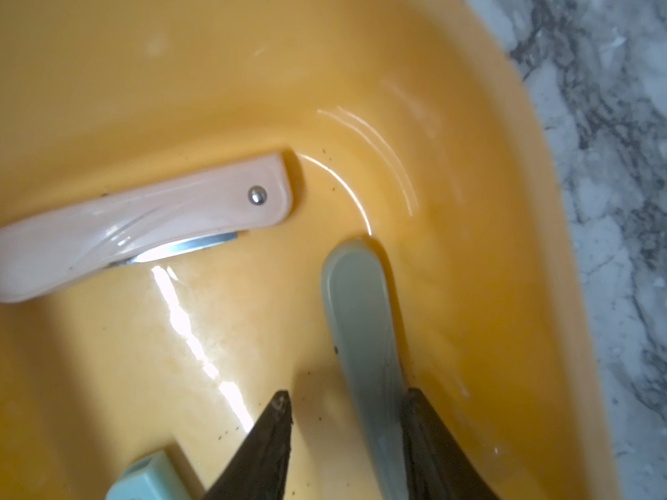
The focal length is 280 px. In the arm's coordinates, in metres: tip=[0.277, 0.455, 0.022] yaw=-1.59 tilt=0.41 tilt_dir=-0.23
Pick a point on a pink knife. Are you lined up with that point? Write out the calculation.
Pink knife: at (131, 225)
Where the gripper would land: (337, 389)
Error right in the image ≈ -0.067 m
Error up in the image ≈ 0.058 m
Image right, in the arm's axes = (cos(yaw), sin(yaw)) = (cos(-1.59), sin(-1.59)) = (-0.019, -1.000)
Image up, in the arm's axes = (-sin(yaw), cos(yaw)) = (1.000, -0.019)
Move = error right × image right + error up × image up = -0.067 × (-0.019, -1.000) + 0.058 × (1.000, -0.019) = (0.059, 0.066) m
Target = tip + move = (0.277, 0.455) + (0.059, 0.066) = (0.336, 0.521) m
Length of the move = √(0.059² + 0.066²) = 0.089 m
Lined up (within 0.02 m)? 0.089 ≥ 0.02, so no
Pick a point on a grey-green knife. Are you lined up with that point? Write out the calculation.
Grey-green knife: at (359, 320)
Where the gripper would land: (337, 389)
Error right in the image ≈ 0.006 m
Error up in the image ≈ 0.028 m
Image right, in the arm's axes = (cos(yaw), sin(yaw)) = (cos(-1.59), sin(-1.59)) = (-0.019, -1.000)
Image up, in the arm's axes = (-sin(yaw), cos(yaw)) = (1.000, -0.019)
Move = error right × image right + error up × image up = 0.006 × (-0.019, -1.000) + 0.028 × (1.000, -0.019) = (0.028, -0.007) m
Target = tip + move = (0.277, 0.455) + (0.028, -0.007) = (0.305, 0.448) m
Length of the move = √(0.028² + (-0.007)²) = 0.029 m
Lined up (within 0.02 m)? 0.029 ≥ 0.02, so no
